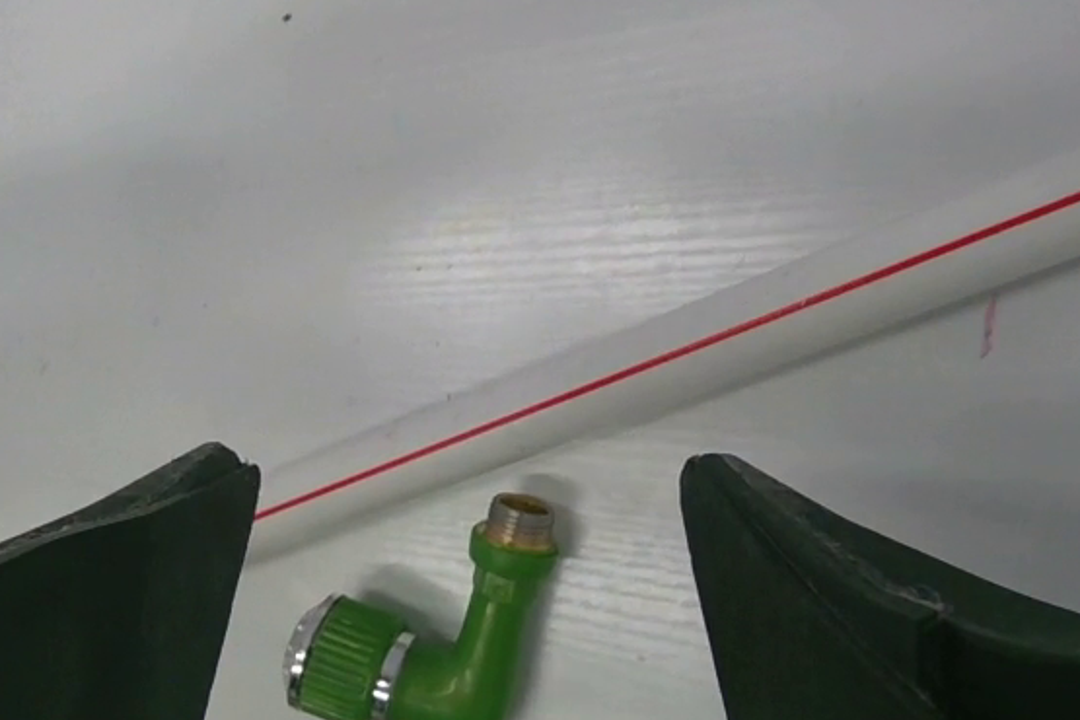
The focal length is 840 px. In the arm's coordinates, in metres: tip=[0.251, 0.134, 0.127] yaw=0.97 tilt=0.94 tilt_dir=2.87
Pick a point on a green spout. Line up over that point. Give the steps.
Green spout: pixel (374, 676)
Going straight down, the gripper lands at: (625, 411)
Offset right in the picture ≈ -0.070 m
Offset up in the picture ≈ -0.083 m
Picture right, in the arm's axes = (cos(yaw), sin(yaw)) = (cos(0.97), sin(0.97)) = (0.565, 0.825)
Picture up, in the arm's axes = (-sin(yaw), cos(yaw)) = (-0.825, 0.565)
Move = offset right × picture right + offset up × picture up = -0.070 × (0.565, 0.825) + (-0.083) × (-0.825, 0.565) = (0.029, -0.105) m
Target = tip + move = (0.251, 0.134) + (0.029, -0.105) = (0.280, 0.029) m
Distance to move = √(0.029² + (-0.105)²) = 0.109 m
Lined up before moving (within 0.02 m)? 0.109 ≥ 0.02, so no
